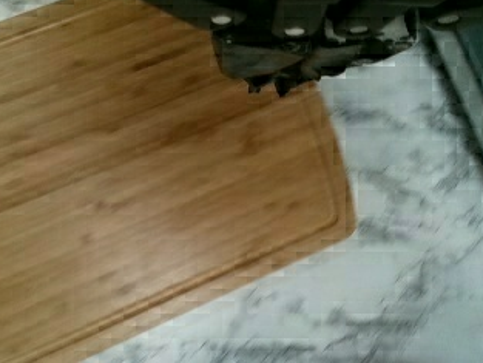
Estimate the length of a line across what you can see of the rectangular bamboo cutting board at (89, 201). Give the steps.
Physical size: about 29.7 cm
Edges: (23, 16), (137, 331)
Size in pixels = sqrt((137 - 23)^2 + (331 - 16)^2) = 335 px
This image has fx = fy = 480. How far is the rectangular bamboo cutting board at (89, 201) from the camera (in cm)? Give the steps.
Distance = focal length * physical size / size in pixels = 480 * 29.7 / 335 = 42.6 cm
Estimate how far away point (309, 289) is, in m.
0.43
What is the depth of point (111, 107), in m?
0.42
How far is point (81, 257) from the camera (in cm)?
40.1
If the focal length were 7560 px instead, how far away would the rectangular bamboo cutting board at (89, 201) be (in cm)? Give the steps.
Distance = focal length * physical size / size in pixels = 7560 * 29.7 / 335 = 670.2 cm
